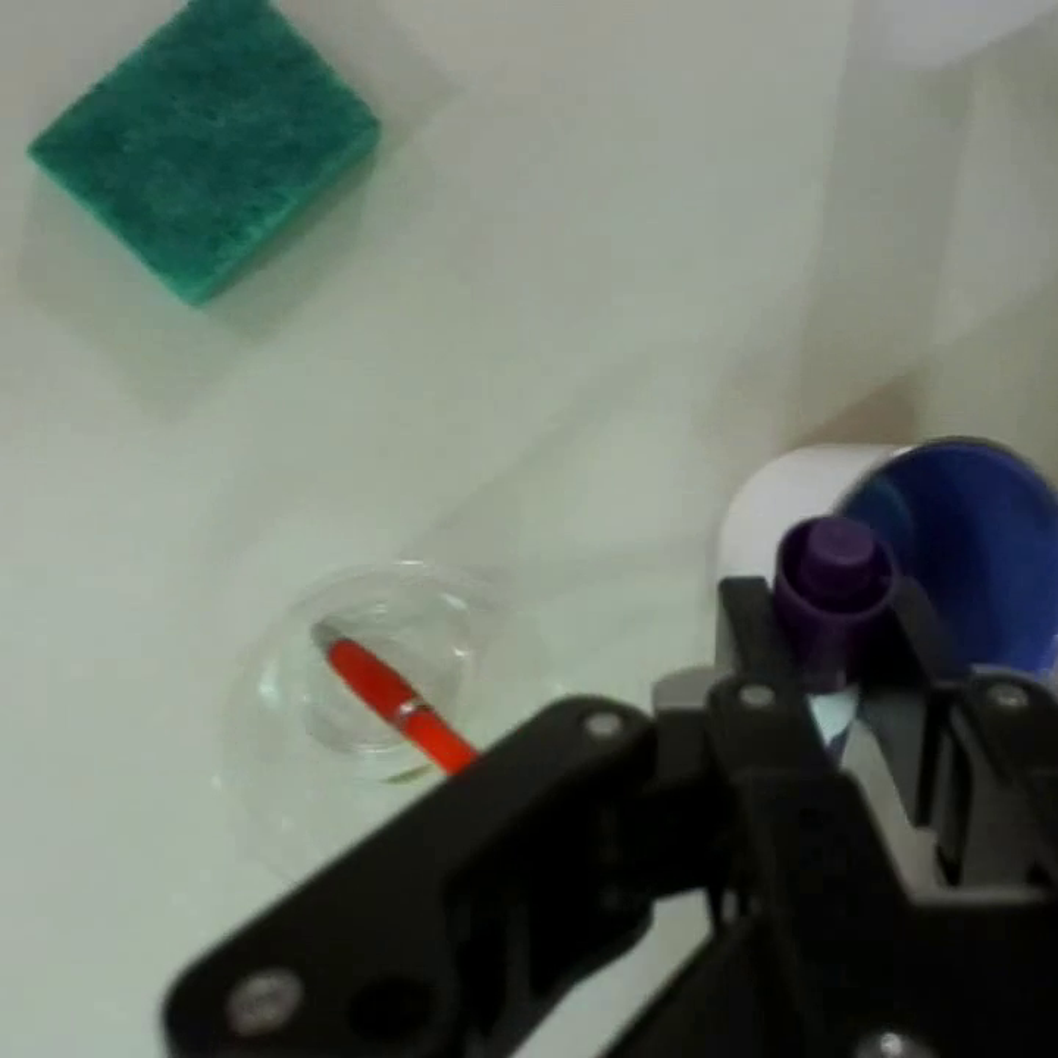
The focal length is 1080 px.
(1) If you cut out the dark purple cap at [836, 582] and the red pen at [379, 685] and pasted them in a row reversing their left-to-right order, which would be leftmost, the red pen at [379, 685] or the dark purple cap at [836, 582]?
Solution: the dark purple cap
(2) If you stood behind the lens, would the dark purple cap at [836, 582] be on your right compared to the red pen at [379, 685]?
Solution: yes
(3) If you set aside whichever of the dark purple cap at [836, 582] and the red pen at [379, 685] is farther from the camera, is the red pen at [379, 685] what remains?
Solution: no
